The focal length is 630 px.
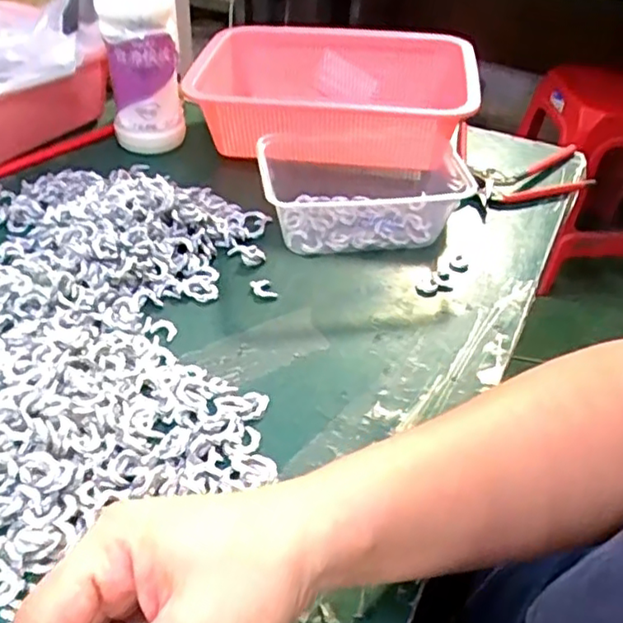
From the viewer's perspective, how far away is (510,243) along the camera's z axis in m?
0.52

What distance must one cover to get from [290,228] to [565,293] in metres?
1.27

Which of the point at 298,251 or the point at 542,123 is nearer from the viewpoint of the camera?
the point at 298,251

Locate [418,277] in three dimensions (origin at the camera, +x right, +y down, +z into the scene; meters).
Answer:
(0.082, -0.026, 0.484)

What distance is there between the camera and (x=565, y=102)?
1348mm

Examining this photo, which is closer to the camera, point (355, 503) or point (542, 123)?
point (355, 503)

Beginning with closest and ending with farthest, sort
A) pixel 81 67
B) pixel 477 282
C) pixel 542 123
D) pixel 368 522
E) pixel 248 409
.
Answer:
pixel 368 522, pixel 248 409, pixel 477 282, pixel 81 67, pixel 542 123

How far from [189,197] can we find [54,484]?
10.38 inches

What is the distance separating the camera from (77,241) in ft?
1.51

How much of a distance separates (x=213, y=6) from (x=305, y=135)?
4.577 feet

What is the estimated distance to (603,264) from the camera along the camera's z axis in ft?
5.06

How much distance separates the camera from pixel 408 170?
58.2cm

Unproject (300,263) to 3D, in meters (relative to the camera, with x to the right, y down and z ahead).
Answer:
(-0.009, -0.038, 0.496)

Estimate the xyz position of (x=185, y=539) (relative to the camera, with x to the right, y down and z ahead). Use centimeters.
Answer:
(-4.3, 7.8, 21.5)

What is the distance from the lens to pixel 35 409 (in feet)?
1.16

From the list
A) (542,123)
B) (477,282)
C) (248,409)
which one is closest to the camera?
(248,409)

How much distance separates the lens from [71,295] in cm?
43.3

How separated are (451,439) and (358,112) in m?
0.33

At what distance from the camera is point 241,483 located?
1.102 ft

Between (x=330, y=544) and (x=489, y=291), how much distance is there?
11.83 inches

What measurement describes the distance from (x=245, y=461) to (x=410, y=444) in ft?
0.38

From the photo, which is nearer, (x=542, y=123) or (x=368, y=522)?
(x=368, y=522)

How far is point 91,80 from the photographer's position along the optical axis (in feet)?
1.94
